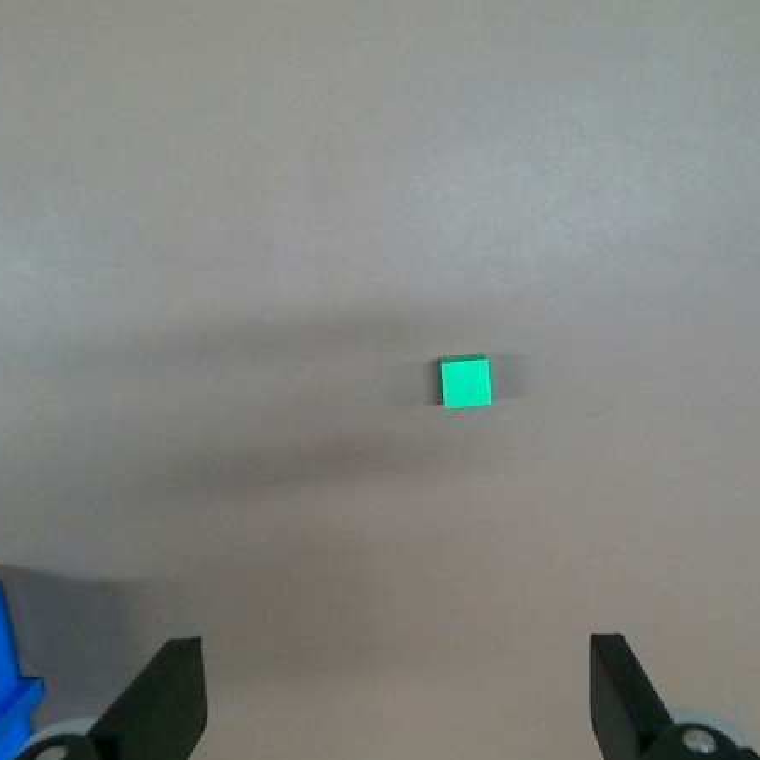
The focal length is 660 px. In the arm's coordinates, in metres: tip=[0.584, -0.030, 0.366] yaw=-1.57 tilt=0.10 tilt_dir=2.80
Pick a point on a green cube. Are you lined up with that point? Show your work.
Green cube: pixel (464, 373)
Spot straight below the gripper: (438, 387)
Offset right in the picture ≈ 0.021 m
Offset up in the picture ≈ 0.015 m
Picture right, in the arm's axes = (cos(yaw), sin(yaw)) = (cos(-1.57), sin(-1.57)) = (0.001, -1.000)
Picture up, in the arm's axes = (-sin(yaw), cos(yaw)) = (1.000, 0.001)
Move = offset right * picture right + offset up * picture up = 0.021 * (0.001, -1.000) + 0.015 * (1.000, 0.001) = (0.015, -0.021) m
New position = tip + move = (0.584, -0.030) + (0.015, -0.021) = (0.599, -0.051) m
Distance to move = sqrt(0.015^2 + (-0.021)^2) = 0.026 m
Lined up (within 0.02 m)? 0.026 >= 0.02, so no
